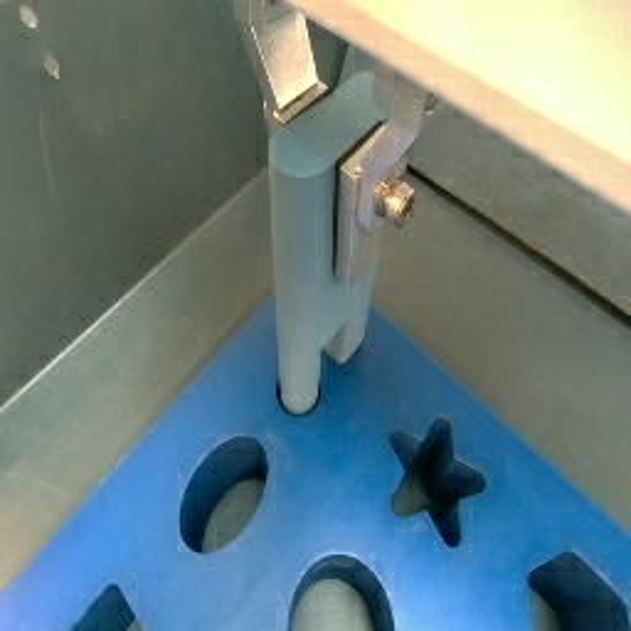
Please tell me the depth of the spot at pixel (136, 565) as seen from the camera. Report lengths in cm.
Looks like 16 cm.
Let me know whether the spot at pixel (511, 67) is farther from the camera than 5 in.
no
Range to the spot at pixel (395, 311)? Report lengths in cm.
28 cm from the camera.
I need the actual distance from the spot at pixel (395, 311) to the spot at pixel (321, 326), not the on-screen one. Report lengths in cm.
Around 14 cm, point to point.
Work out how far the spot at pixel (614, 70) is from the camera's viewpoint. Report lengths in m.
The spot at pixel (614, 70) sits about 0.06 m away.
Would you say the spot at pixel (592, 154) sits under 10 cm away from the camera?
yes
